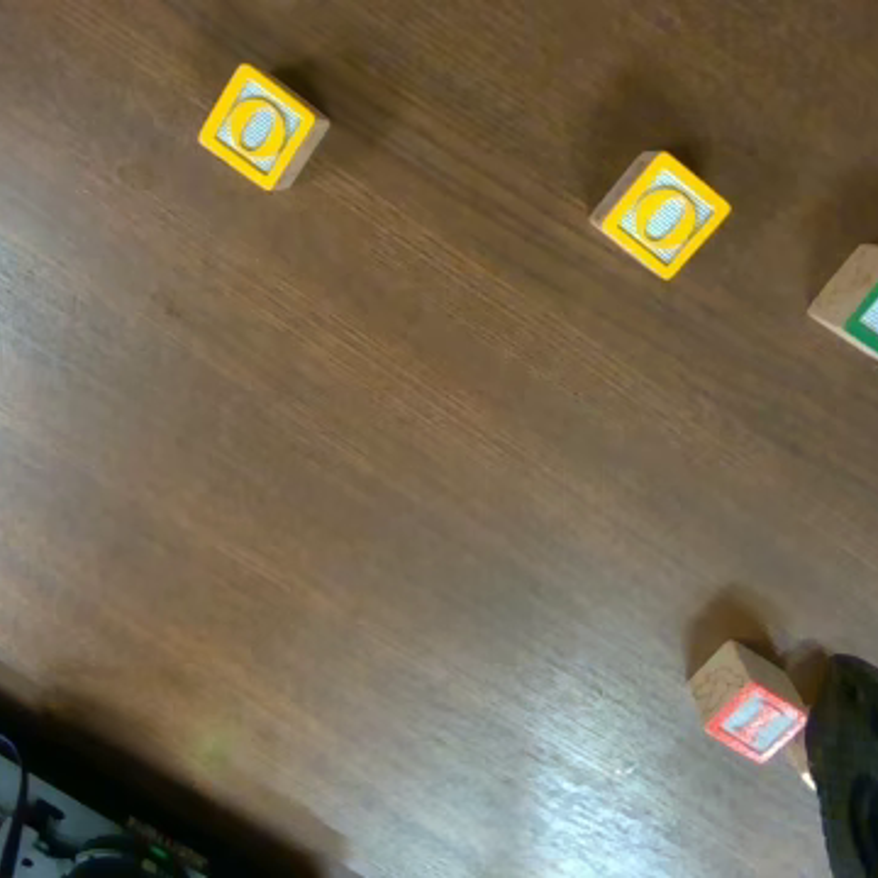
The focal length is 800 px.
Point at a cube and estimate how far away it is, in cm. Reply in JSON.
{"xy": [262, 132], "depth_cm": 26.3}
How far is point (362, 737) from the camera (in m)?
0.38
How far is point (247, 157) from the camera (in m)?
0.27
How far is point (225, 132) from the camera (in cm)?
26.4
